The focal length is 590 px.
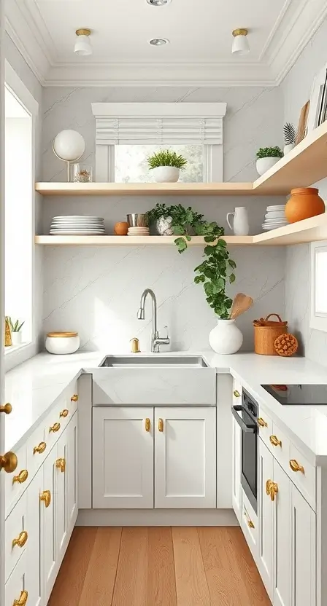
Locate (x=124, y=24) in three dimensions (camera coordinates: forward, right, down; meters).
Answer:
(3.16, -0.21, -1.49)

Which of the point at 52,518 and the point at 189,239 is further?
the point at 189,239

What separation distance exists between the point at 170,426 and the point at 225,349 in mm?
686

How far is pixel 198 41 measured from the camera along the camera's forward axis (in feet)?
11.1

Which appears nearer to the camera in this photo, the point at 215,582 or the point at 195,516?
the point at 215,582

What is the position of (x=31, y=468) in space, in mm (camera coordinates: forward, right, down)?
(1966, -439, 550)

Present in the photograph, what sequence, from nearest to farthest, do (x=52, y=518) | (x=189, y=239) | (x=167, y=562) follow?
(x=52, y=518) < (x=167, y=562) < (x=189, y=239)

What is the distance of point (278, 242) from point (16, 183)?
157 cm

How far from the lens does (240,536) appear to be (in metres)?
3.09

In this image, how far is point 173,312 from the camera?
3877mm

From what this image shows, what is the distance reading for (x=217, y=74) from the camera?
3768 mm

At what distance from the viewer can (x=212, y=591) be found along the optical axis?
252cm

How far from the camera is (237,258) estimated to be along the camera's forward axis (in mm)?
3865

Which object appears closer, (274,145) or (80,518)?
(80,518)

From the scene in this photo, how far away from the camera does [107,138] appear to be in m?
3.81

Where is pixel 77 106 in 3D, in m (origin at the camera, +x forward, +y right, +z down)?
(3.83, -0.56, -1.27)

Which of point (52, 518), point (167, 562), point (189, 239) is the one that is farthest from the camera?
point (189, 239)

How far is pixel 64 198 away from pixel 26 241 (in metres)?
0.50

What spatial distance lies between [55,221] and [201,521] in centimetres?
195

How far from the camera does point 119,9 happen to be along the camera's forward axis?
9.80ft

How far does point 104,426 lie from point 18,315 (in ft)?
2.82

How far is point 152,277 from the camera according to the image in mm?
3861

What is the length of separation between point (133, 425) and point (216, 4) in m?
2.19
